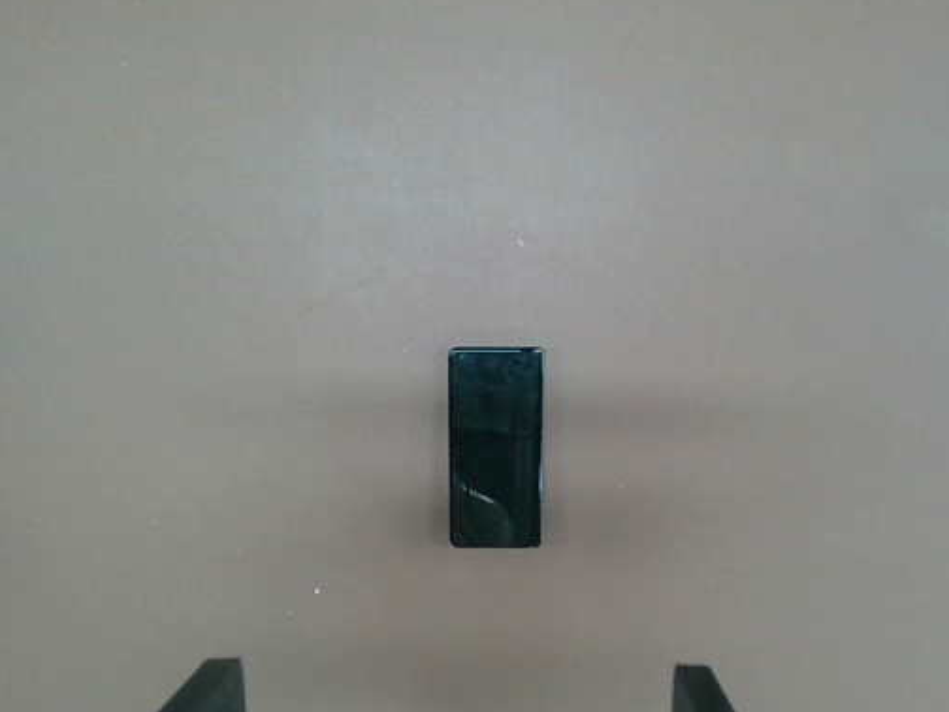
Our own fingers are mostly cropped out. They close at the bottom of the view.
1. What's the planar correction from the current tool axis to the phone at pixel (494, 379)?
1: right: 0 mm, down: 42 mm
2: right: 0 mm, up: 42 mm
2
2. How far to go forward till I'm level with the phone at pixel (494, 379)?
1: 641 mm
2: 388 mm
2
